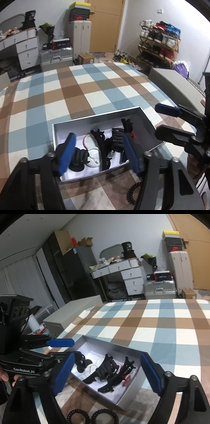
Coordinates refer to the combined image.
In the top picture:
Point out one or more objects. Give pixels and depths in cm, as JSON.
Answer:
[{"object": "table", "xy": [83, 90], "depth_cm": 32.4}, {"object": "long curved clip", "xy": [101, 149], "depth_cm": 17.8}, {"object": "box", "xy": [93, 118], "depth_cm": 17.8}]

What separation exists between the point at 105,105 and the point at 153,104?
18.2 cm

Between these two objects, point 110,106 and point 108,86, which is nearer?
point 110,106

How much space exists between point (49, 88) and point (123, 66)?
1.369ft

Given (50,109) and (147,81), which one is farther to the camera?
(147,81)

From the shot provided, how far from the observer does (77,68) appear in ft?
1.452

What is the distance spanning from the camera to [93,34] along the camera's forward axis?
1726mm

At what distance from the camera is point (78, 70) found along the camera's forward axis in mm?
425

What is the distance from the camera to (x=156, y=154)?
0.648 feet

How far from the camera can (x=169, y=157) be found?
0.192 meters

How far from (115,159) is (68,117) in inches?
5.95

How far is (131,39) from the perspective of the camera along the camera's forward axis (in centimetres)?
179.6

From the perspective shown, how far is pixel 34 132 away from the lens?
18.8 centimetres

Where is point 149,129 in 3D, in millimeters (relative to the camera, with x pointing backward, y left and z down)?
(-190, -93, 51)

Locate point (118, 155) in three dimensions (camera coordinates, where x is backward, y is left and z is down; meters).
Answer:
(-0.187, -0.030, 0.105)

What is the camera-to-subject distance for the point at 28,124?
20.0 centimetres

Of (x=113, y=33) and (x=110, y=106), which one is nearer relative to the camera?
(x=110, y=106)

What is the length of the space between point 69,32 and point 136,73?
4.896ft
